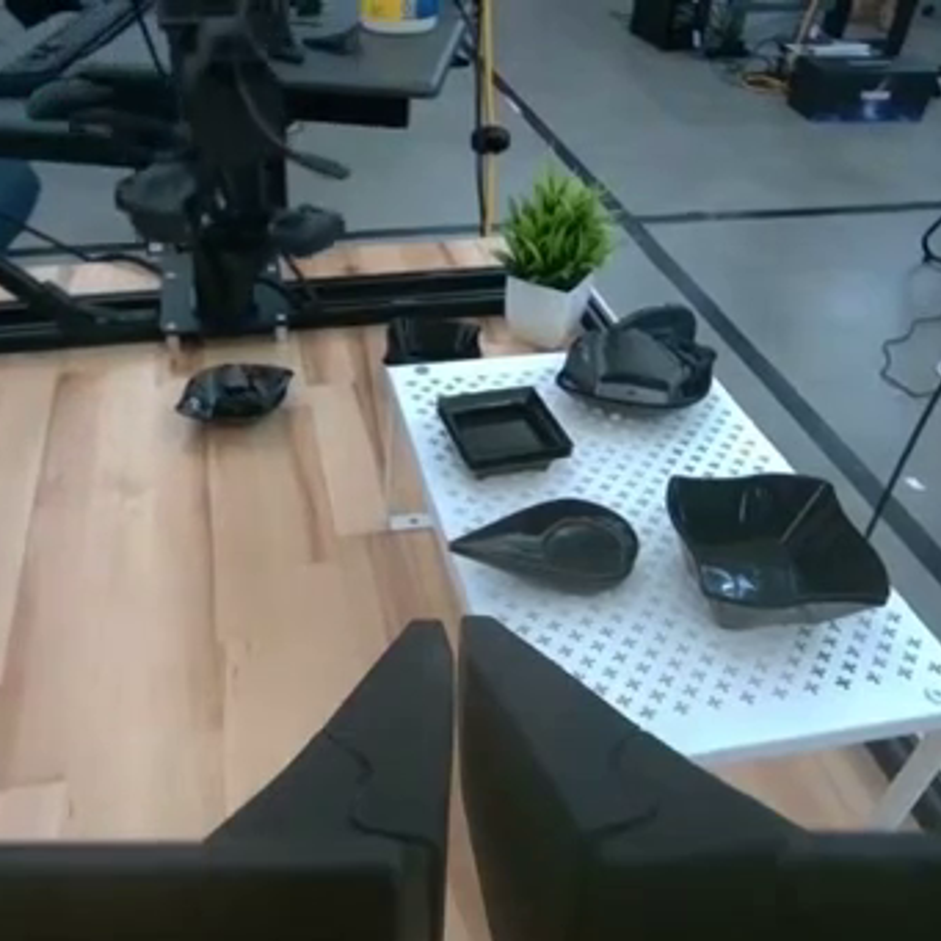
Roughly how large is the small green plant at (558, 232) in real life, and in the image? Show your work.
Physical size ≈ 9.9 cm
Opposite edges: (541, 285), (576, 180)
Size in pixels = sqrt((576 - 541)^2 + (285 - 180)^2) = 111 px
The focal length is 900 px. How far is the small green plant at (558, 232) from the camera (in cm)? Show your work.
Distance from the camera = focal length * physical size / size in pixels = 900 * 9.9 / 111 = 80.3 cm
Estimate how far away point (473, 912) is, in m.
0.471
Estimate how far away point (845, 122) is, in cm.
400.6
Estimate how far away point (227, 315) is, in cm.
86.8
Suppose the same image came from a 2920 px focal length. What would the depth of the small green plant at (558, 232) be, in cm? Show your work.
Distance from the camera = focal length * physical size / size in pixels = 2920 * 9.9 / 111 = 260.4 cm
